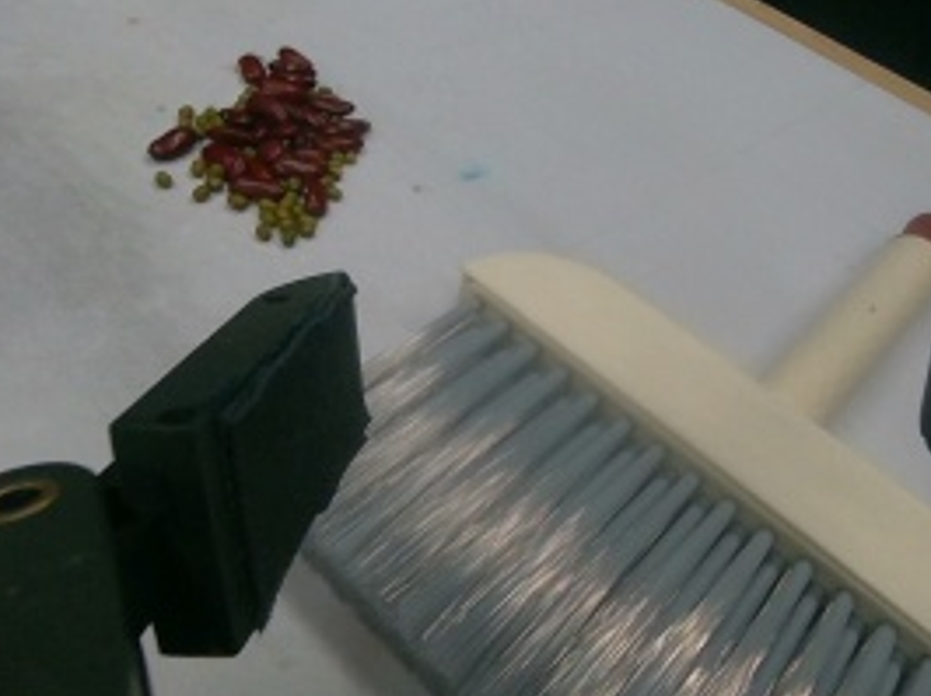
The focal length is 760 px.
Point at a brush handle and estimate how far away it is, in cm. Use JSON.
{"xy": [876, 309], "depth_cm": 24.1}
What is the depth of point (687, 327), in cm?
23.1
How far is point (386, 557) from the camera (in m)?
0.142
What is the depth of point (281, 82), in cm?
26.0
